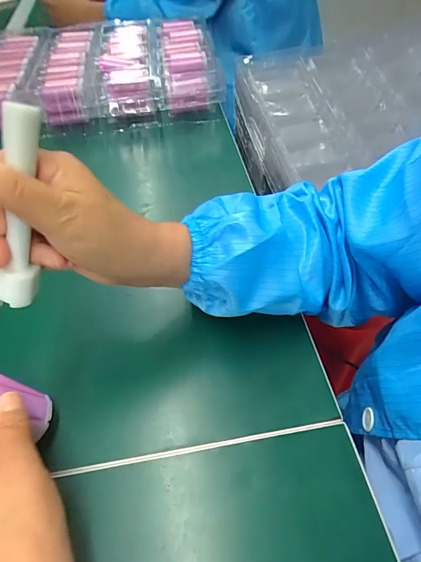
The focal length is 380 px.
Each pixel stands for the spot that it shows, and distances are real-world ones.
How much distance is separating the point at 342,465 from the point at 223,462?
0.09 metres

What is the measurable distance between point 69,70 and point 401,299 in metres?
0.61

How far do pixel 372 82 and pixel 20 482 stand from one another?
659 mm

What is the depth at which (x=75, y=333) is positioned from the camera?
384 mm

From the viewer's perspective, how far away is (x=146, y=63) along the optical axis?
622mm

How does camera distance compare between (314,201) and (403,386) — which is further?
(314,201)

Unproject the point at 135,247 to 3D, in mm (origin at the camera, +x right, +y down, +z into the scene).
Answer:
(-51, -23, 257)

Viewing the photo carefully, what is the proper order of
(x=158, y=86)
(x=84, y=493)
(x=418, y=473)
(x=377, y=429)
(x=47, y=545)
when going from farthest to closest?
(x=158, y=86) → (x=377, y=429) → (x=84, y=493) → (x=418, y=473) → (x=47, y=545)

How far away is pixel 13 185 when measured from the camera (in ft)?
0.68

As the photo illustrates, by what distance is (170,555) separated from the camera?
9.54 inches

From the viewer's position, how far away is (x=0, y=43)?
0.71 metres

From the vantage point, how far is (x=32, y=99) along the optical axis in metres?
0.58

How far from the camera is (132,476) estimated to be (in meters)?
0.27

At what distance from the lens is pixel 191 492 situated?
26.4 centimetres

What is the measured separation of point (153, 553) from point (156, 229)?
0.22 metres

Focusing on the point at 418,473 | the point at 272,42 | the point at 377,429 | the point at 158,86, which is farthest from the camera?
the point at 272,42

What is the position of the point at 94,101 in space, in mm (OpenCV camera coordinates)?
(-177, -273, 572)

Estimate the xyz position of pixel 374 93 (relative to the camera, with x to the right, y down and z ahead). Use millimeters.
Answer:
(247, -282, 566)

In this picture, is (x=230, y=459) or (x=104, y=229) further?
(x=230, y=459)

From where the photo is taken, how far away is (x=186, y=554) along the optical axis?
24.3 centimetres

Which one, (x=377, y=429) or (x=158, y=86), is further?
(x=158, y=86)

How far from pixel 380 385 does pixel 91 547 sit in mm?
239

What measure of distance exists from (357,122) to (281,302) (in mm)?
368
